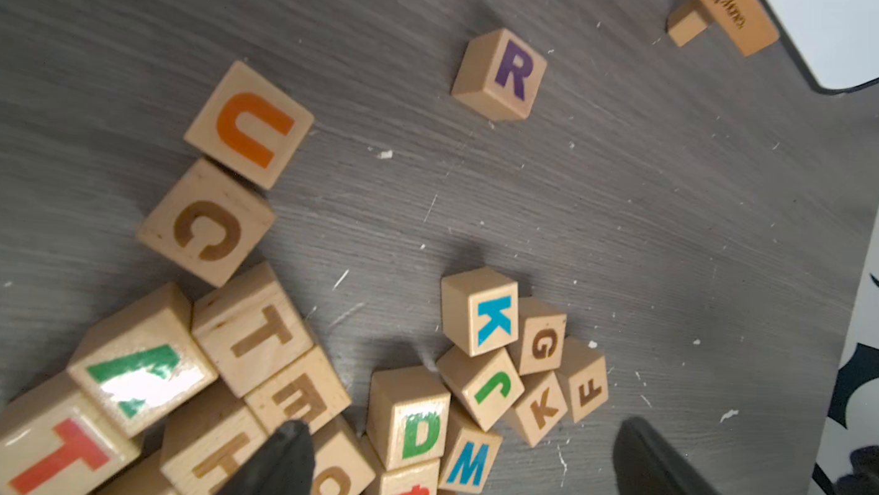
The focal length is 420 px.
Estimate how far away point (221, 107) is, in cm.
13.3
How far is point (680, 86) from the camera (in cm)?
30.8
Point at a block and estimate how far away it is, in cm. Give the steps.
Position in the image: (54, 448)
Edges: (3, 410), (90, 491)
Size in the image = √((90 - 3)² + (491 - 410)²) = 119 px
True size ≈ 3.5 cm
Depth = focal length · true size / size in the image = 420 · 3.5 / 119 = 12.4 cm
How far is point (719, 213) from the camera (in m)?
0.36
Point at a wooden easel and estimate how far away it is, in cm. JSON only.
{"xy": [724, 3], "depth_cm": 23.7}
